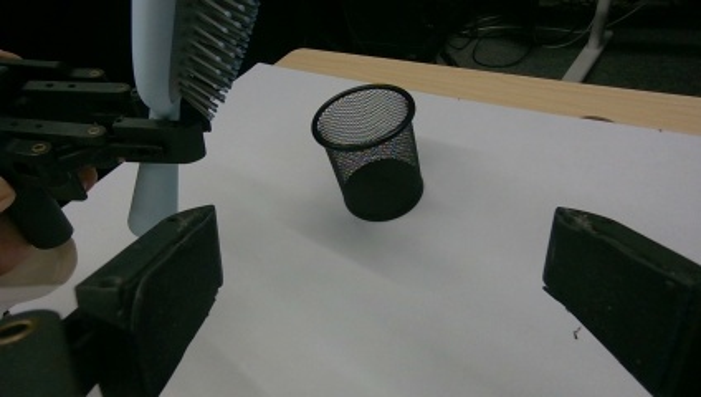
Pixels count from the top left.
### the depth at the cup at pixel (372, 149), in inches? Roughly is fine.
Approximately 11 inches.

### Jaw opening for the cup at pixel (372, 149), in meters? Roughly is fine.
Approximately 0.08 meters.

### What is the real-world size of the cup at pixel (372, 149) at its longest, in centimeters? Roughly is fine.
Approximately 13 centimeters.

